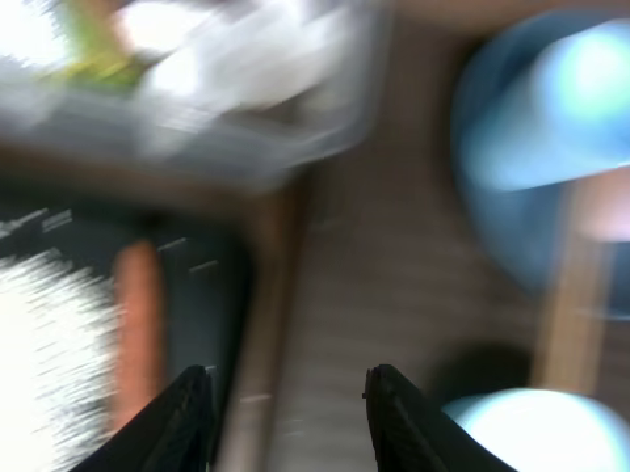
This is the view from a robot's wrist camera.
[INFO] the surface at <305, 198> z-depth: 26 cm.
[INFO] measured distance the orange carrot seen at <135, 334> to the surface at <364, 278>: 13 cm.
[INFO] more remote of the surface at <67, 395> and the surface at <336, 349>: The surface at <336, 349>.
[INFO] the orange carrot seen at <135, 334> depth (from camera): 21 cm.
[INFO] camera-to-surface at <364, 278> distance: 26 cm.
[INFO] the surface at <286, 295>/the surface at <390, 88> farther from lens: The surface at <390, 88>.
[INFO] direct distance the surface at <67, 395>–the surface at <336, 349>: 15 cm.
